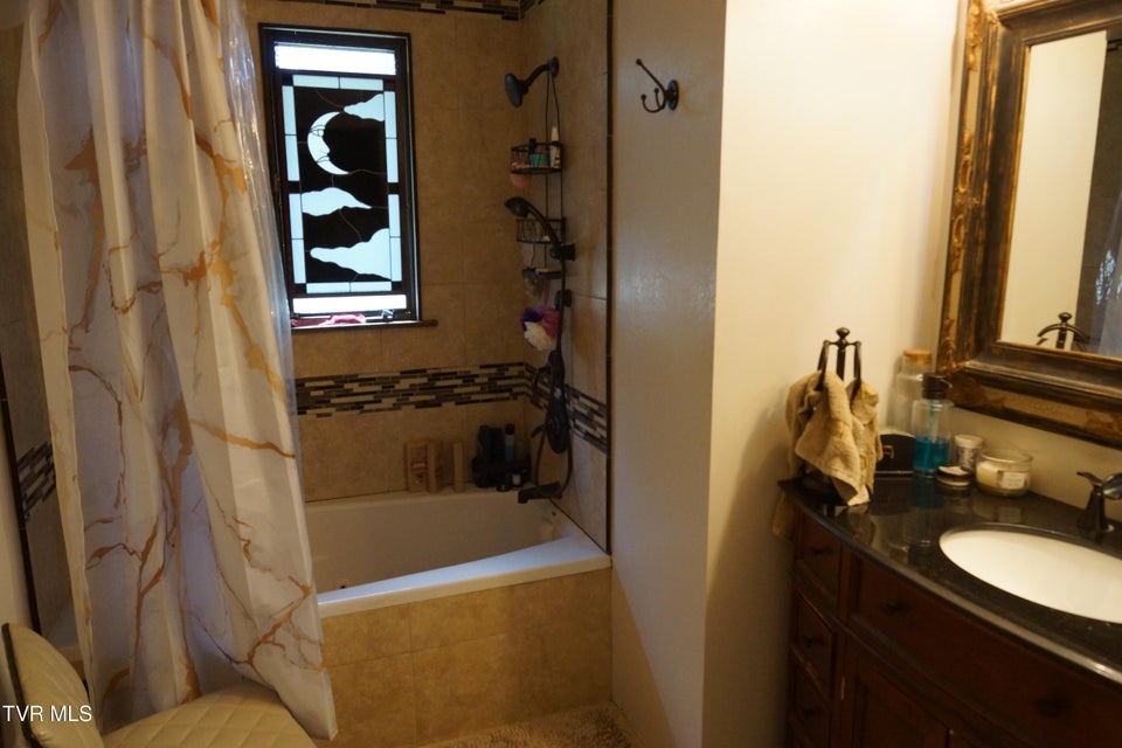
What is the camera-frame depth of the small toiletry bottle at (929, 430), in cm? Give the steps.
Edge pixels: (931, 372), (929, 476)
Physical size parallel to the image plane ~ 24.5 cm
Size in pixels = sqrt((931 - 929)**2 + (476 - 372)**2) = 104 px
Focal length ~ 750 px
Depth = focal length * physical size / size in pixels = 750 * 24.5 / 104 = 176.7 cm
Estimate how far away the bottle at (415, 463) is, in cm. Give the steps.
Edge pixels: (416, 440), (417, 492)
Physical size parallel to the image plane ~ 20.4 cm
Size in pixels = sqrt((417 - 416)**2 + (492 - 440)**2) = 52 px
Depth = focal length * physical size / size in pixels = 750 * 20.4 / 52 = 294.2 cm
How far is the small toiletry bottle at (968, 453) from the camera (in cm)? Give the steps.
Edge pixels: (970, 434), (970, 473)
Physical size parallel to the image plane ~ 9.1 cm
Size in pixels = 473 - 434 = 39 px
Depth = focal length * physical size / size in pixels = 750 * 9.1 / 39 = 175.0 cm
